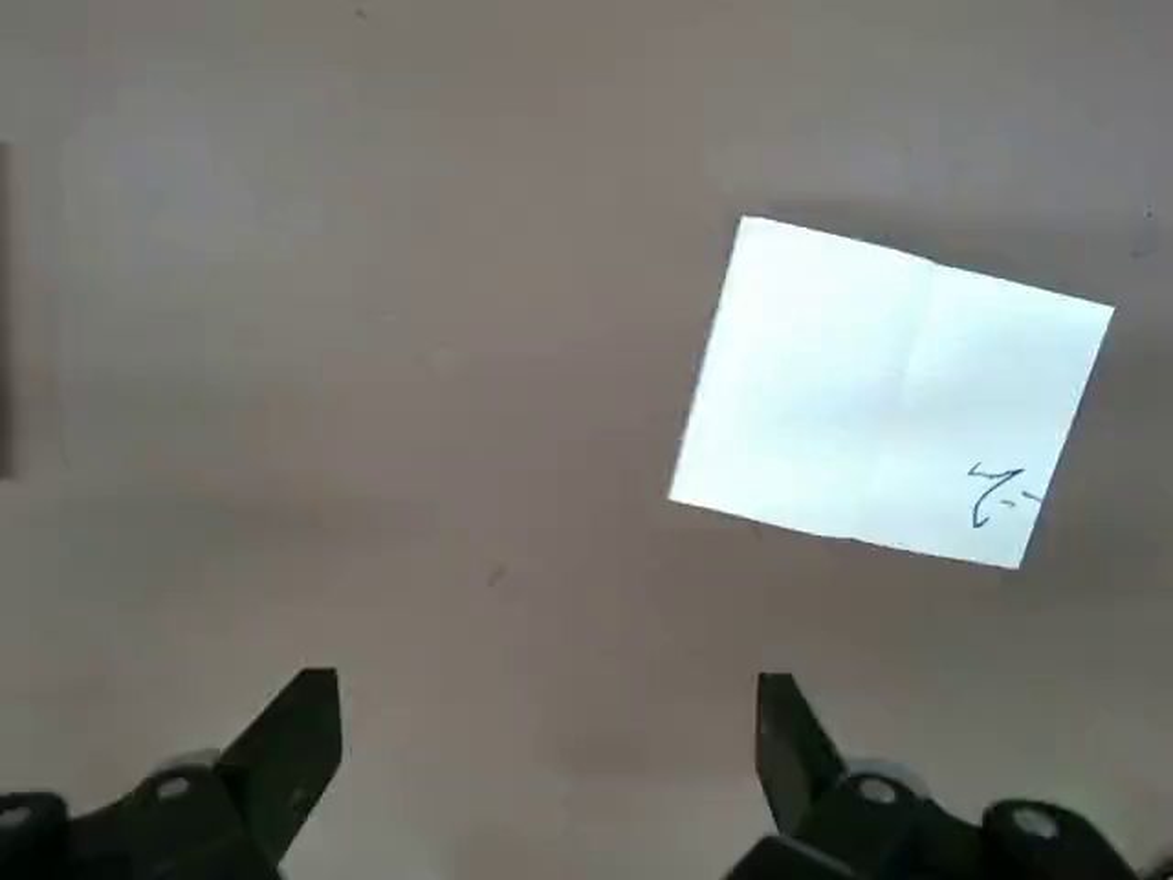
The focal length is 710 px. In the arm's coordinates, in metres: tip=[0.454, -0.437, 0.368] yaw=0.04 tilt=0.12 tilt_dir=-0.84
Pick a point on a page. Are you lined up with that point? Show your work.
Page: pixel (820, 310)
Spot straight below the gripper: (549, 410)
Offset right in the image ≈ 0.193 m
Offset up in the image ≈ 0.070 m
Image right, in the arm's axes = (cos(yaw), sin(yaw)) = (cos(0.04), sin(0.04)) = (0.999, 0.040)
Image up, in the arm's axes = (-sin(yaw), cos(yaw)) = (-0.040, 0.999)
Move = offset right * image right + offset up * image up = 0.193 * (0.999, 0.040) + 0.070 * (-0.040, 0.999) = (0.190, 0.078) m
New position = tip + move = (0.454, -0.437) + (0.190, 0.078) = (0.644, -0.359) m
Distance to move = sqrt(0.190^2 + 0.078^2) = 0.205 m
Lined up (within 0.02 m)? 0.205 >= 0.02, so no
